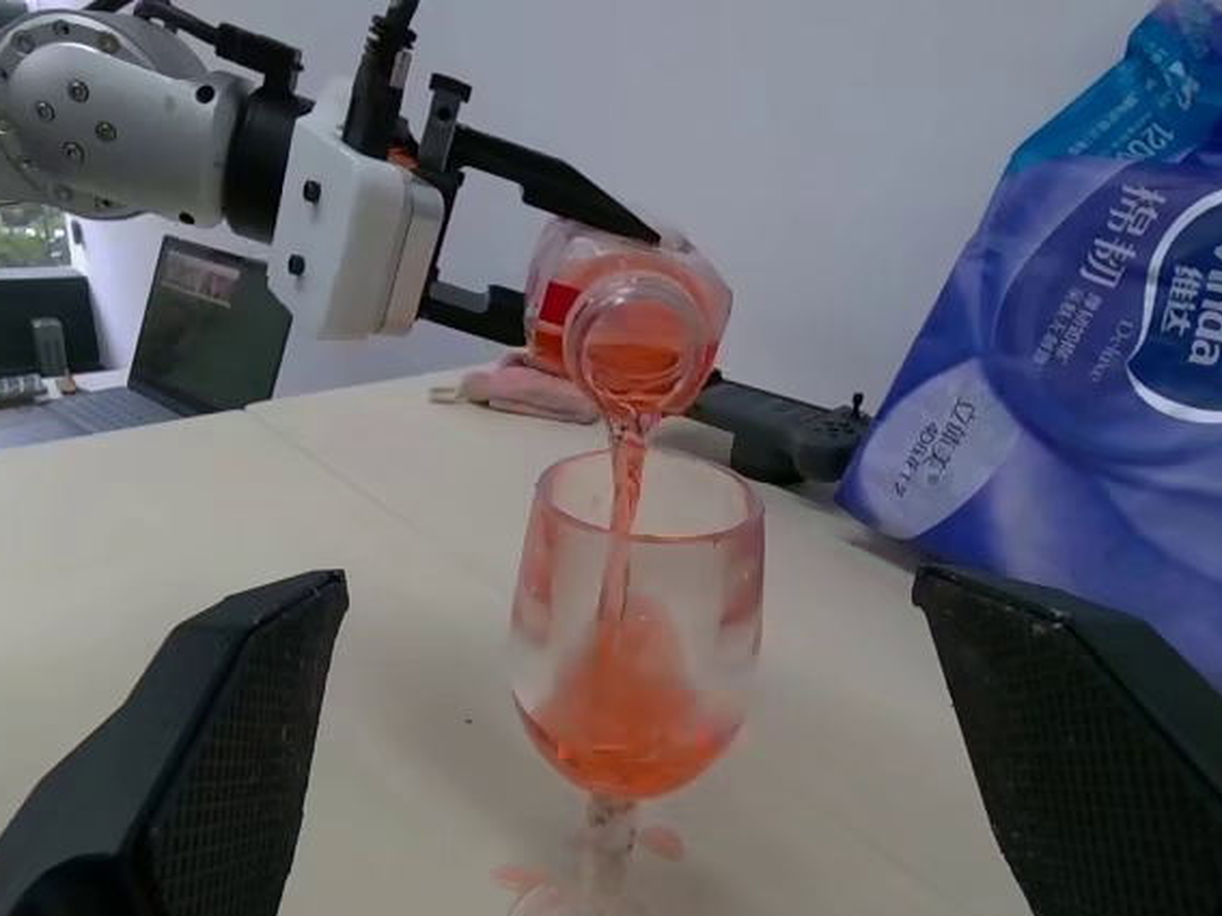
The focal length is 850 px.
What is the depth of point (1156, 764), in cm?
6.4
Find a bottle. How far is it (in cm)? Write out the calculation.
Position in the image: (628, 317)
Endpoints: (526, 312), (723, 333)
Span in pixels = sqrt((723 - 526)^2 + (333 - 312)^2) = 198 px
Actual span ≈ 6.2 cm
Depth = focal length * actual span / span in pixels = 850 * 6.2 / 198 = 26.6 cm
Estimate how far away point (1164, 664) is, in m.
0.070
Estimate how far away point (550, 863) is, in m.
0.334
